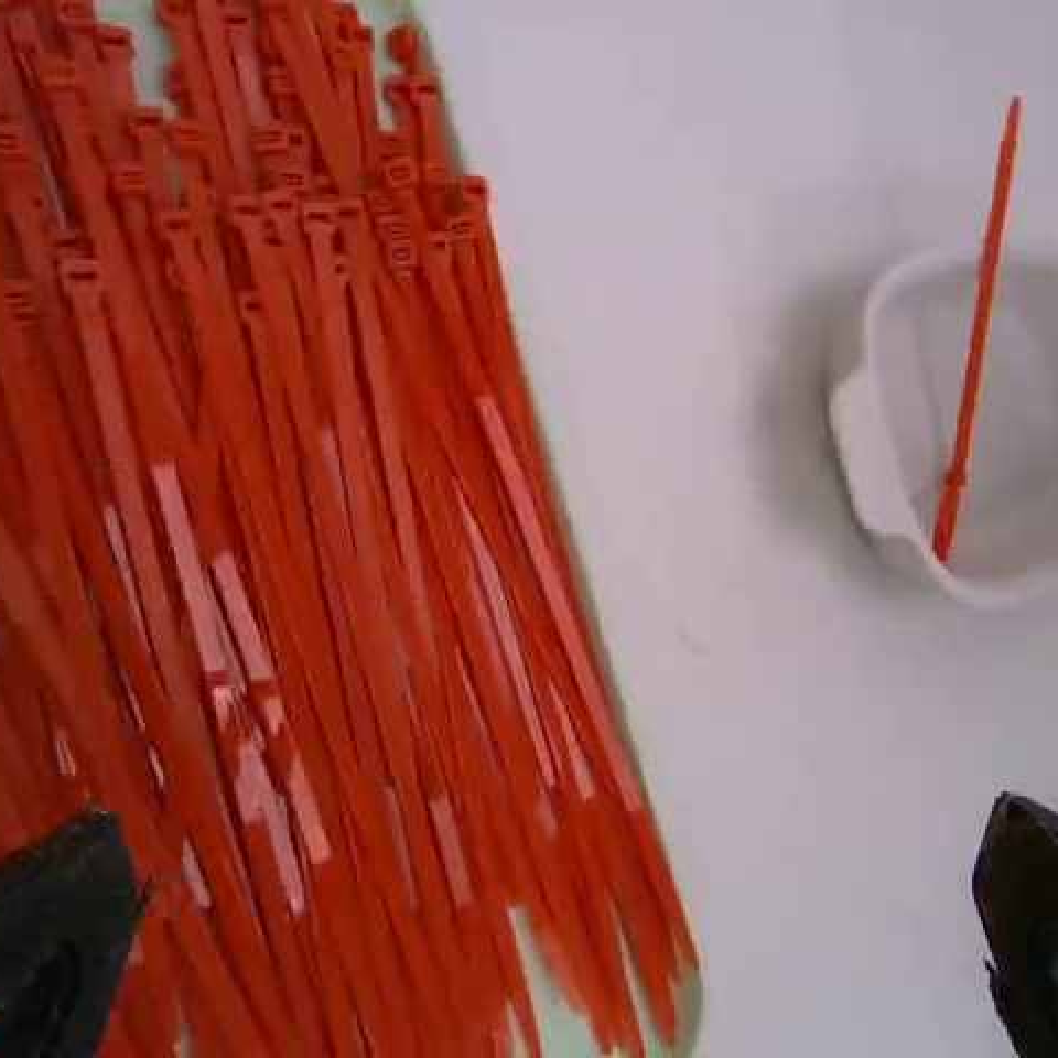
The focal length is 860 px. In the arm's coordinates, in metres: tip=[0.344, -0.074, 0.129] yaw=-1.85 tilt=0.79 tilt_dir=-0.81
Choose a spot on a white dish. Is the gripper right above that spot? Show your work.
White dish: at (854, 422)
Where the gripper would land: (293, 773)
Gap right in the picture ≈ 0.182 m
Gap up in the picture ≈ 0.116 m
Picture right, in the arm's axes = (cos(yaw), sin(yaw)) = (cos(-1.85), sin(-1.85)) = (-0.276, -0.961)
Picture up, in the arm's axes = (-sin(yaw), cos(yaw)) = (0.961, -0.276)
Move = gap right × picture right + gap up × picture up = 0.182 × (-0.276, -0.961) + 0.116 × (0.961, -0.276) = (0.061, -0.207) m
Goal = tip + move = (0.344, -0.074) + (0.061, -0.207) = (0.405, -0.281) m
Distance to move = √(0.061² + (-0.207)²) = 0.216 m
Lined up (within 0.02 m)? 0.216 ≥ 0.02, so no
